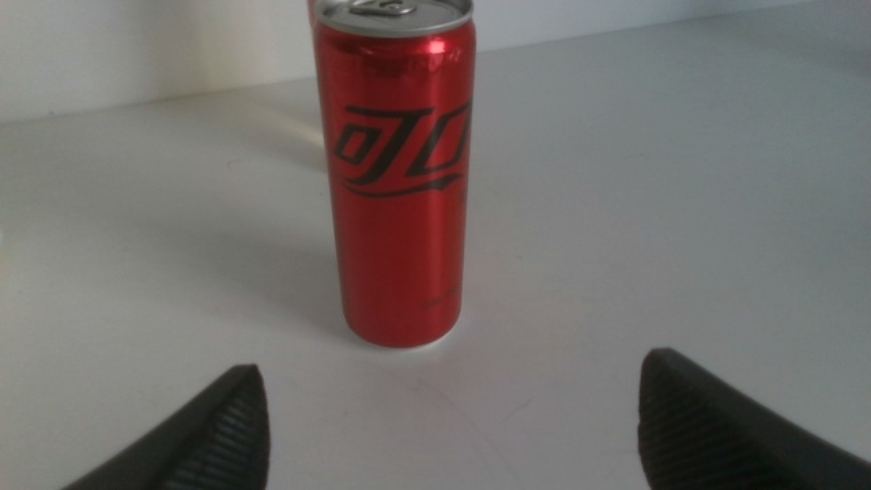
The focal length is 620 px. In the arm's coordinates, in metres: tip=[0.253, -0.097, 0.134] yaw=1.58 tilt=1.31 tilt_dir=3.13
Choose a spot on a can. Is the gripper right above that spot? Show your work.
Can: at (396, 170)
Where the gripper would land: below the image
Gap right in the image ≈ -0.016 m
Gap up in the image ≈ 0.111 m
Image right, in the arm's axes = (cos(yaw), sin(yaw)) = (cos(1.58), sin(1.58)) = (-0.009, 1.000)
Image up, in the arm's axes = (-sin(yaw), cos(yaw)) = (-1.000, -0.009)
Move = gap right · image right + gap up · image up = -0.016 · (-0.009, 1.000) + 0.111 · (-1.000, -0.009) = (-0.111, -0.017) m
New position = tip + move = (0.253, -0.097) + (-0.111, -0.017) = (0.142, -0.114) m
Length of the move = √((-0.111)² + (-0.017)²) = 0.112 m
Lined up (within 0.02 m)? 0.112 ≥ 0.02, so no
